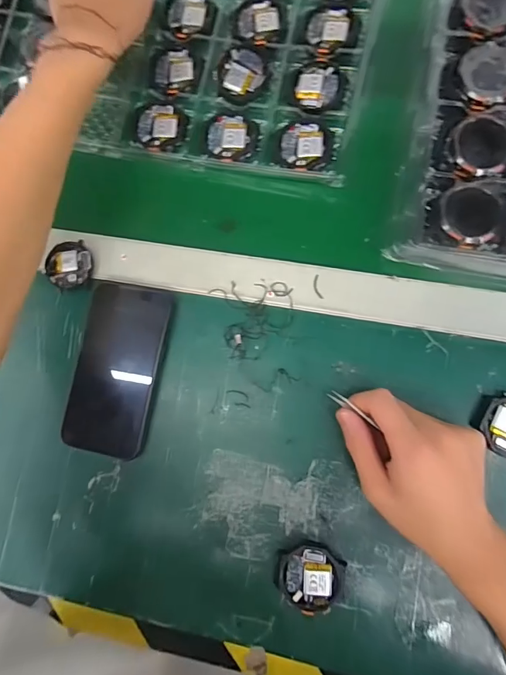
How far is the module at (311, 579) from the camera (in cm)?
32.0
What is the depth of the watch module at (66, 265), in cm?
36.5
